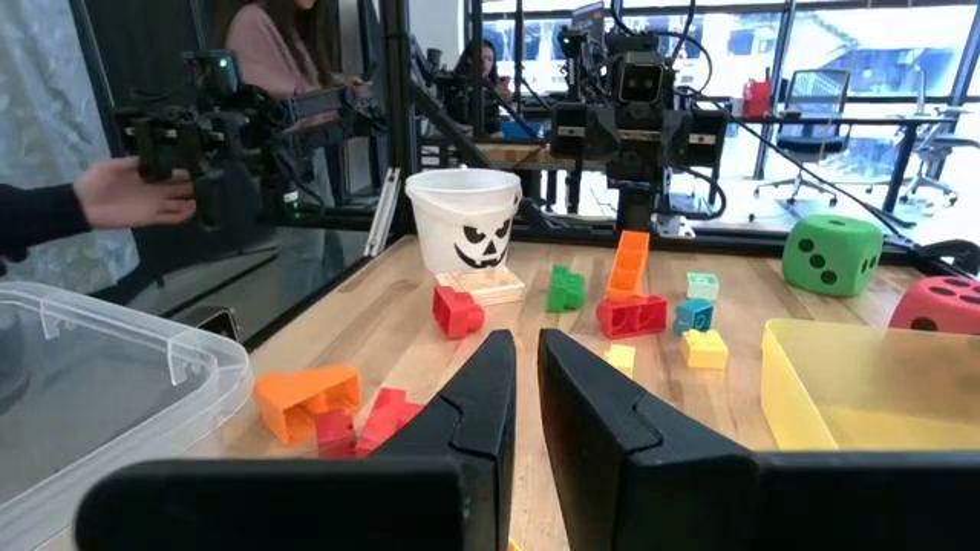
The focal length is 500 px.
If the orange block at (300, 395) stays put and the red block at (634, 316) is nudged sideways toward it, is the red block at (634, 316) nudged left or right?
left
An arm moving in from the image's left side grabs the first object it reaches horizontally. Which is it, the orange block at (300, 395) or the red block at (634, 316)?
the orange block
